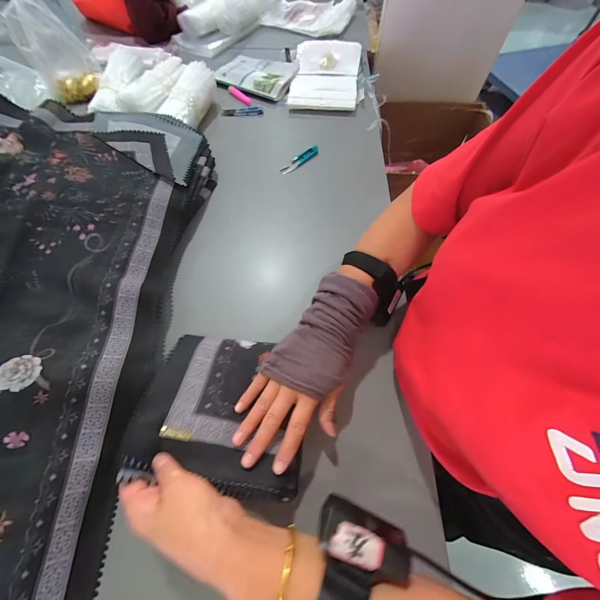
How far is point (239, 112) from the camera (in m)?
0.681
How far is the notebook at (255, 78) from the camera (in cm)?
73.2
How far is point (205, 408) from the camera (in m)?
0.312
